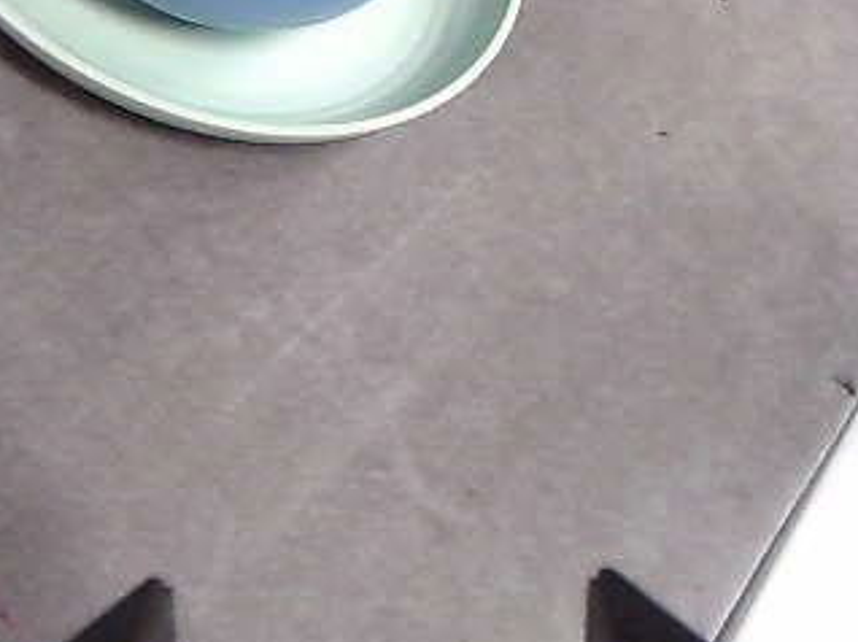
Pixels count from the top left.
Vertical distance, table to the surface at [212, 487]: 0.0 inches
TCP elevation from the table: 7.1 inches
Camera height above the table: 11.5 inches
